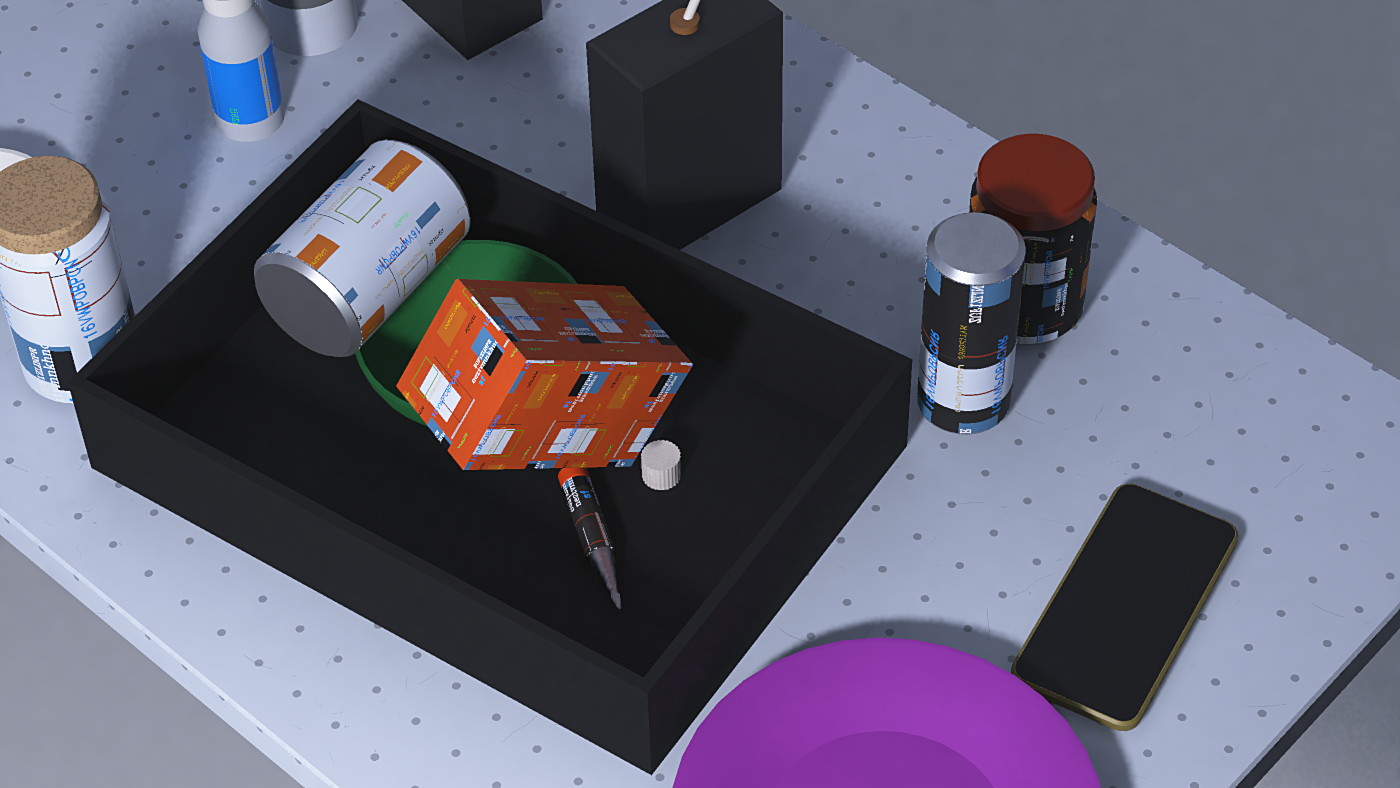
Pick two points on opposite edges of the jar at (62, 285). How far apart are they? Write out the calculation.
Actual span ~ 12.2 cm
Edges: (31, 158), (82, 366)
Span in the image = sqrt((82 - 31)**2 + (366 - 158)**2) = 214 px
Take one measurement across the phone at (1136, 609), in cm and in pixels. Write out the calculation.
Actual span ~ 7.3 cm
Edges: (1066, 571), (1185, 637)
Span in the image = sqrt((1185 - 1066)**2 + (637 - 571)**2) = 136 px
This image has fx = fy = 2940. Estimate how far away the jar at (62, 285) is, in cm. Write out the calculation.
Distance = focal length * actual span / span in the image = 2940 * 12.2 / 214 = 167.6 cm
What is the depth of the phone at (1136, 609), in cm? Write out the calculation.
Distance = focal length * actual span / span in the image = 2940 * 7.3 / 136 = 157.8 cm
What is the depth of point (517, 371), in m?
1.48
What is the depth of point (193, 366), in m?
1.69
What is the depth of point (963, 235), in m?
1.58
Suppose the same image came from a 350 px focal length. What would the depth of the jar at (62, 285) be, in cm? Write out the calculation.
Distance = focal length * actual span / span in the image = 350 * 12.2 / 214 = 20.0 cm
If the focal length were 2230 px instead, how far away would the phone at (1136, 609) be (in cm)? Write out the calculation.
Distance = focal length * actual span / span in the image = 2230 * 7.3 / 136 = 119.7 cm
